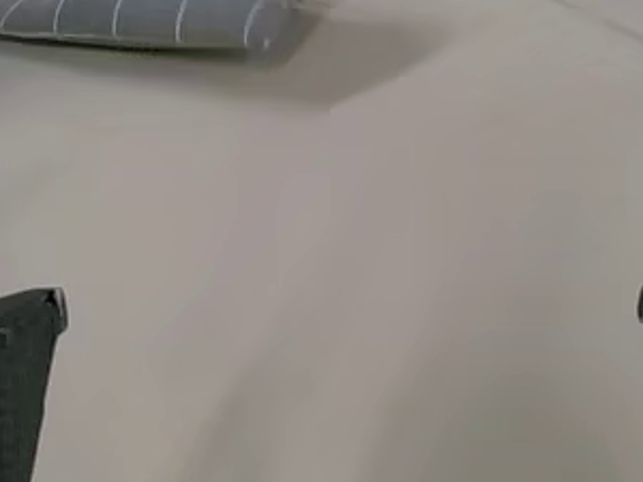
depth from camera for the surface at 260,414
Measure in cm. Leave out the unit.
22.3
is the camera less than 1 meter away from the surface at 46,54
Yep.
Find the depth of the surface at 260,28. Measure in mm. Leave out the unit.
387
